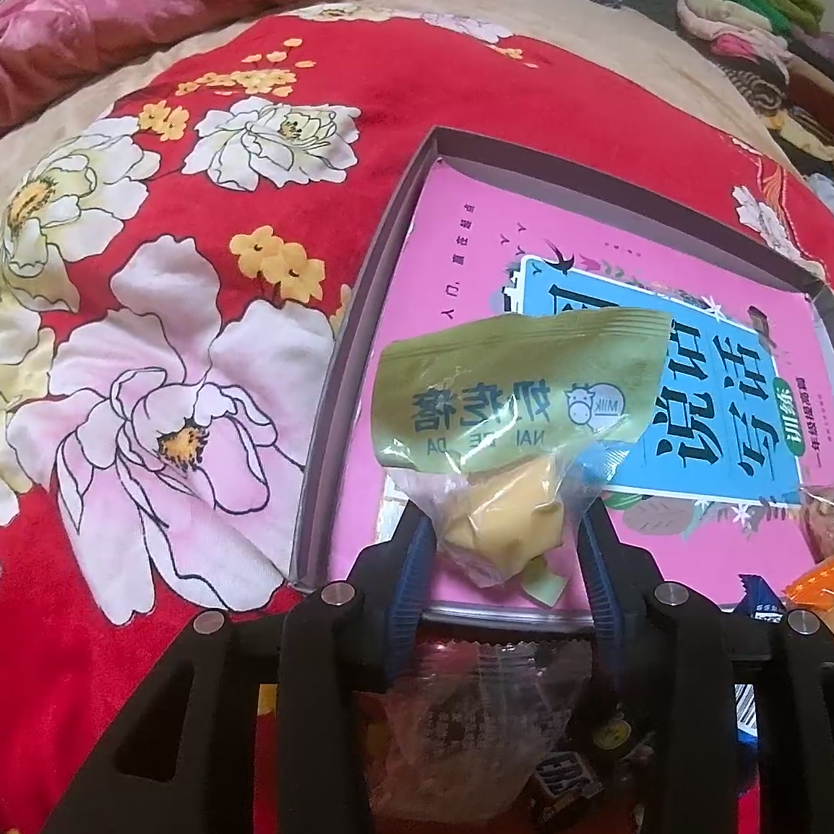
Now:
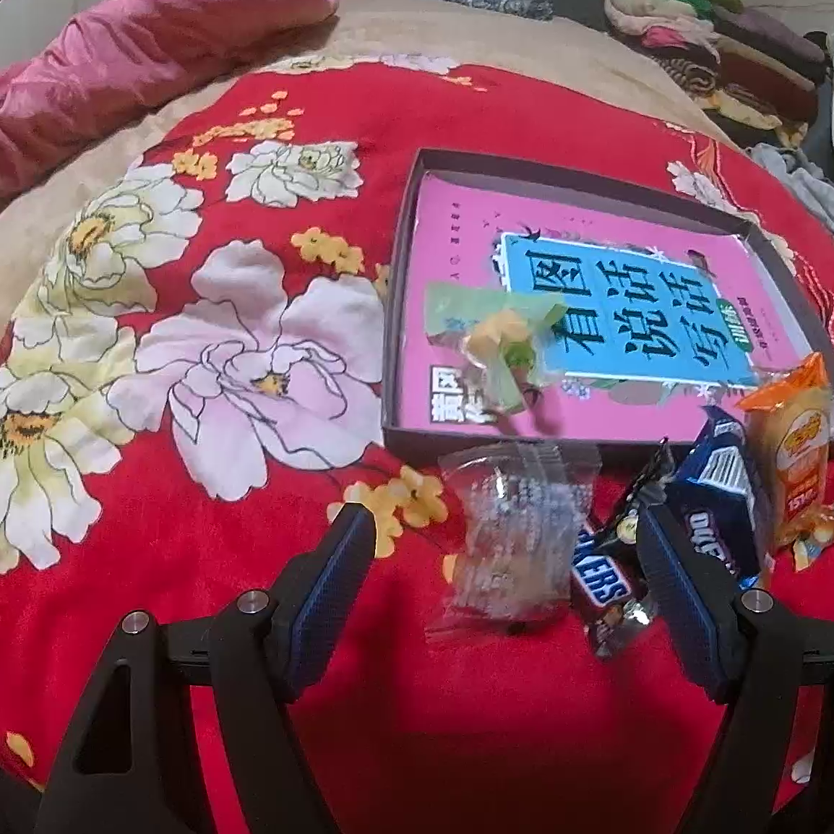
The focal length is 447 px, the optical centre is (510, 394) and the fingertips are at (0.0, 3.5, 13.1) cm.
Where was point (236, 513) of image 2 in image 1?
[119, 639]
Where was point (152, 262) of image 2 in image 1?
[73, 254]
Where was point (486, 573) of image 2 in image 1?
[407, 800]
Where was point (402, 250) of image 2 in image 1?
[379, 269]
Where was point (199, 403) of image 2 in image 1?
[87, 474]
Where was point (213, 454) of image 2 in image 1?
[95, 555]
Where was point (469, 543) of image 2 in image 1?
[389, 771]
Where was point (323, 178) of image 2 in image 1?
[302, 153]
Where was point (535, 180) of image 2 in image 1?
[576, 188]
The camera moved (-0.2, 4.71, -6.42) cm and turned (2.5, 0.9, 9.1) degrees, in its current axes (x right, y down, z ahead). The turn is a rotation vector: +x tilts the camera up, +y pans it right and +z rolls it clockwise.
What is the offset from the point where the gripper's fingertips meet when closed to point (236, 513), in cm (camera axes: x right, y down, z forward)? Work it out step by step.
Match in image 1: (119, 639)
Lens distortion: too large to triangulate
Estimated depth ≈ 13.6 cm
Right of the camera ≈ -9.9 cm
Down from the camera ≈ 4.3 cm
Offset = (right, down, depth) - fingertips = (-9.9, 4.3, 13.6) - (0.0, 3.5, 13.1) = (-9.9, 0.8, 0.5) cm
Would the fingertips close on that exact spot? no
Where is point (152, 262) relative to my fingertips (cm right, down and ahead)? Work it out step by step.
Match in image 1: (73, 254)
Lens distortion: too large to triangulate
Estimated depth ≈ 17.8 cm
Right of the camera ≈ -19.6 cm
Down from the camera ≈ -7.2 cm
Offset = (right, down, depth) - fingertips = (-19.6, -7.2, 17.8) - (0.0, 3.5, 13.1) = (-19.6, -10.7, 4.7) cm
Would the fingertips close on that exact spot? no
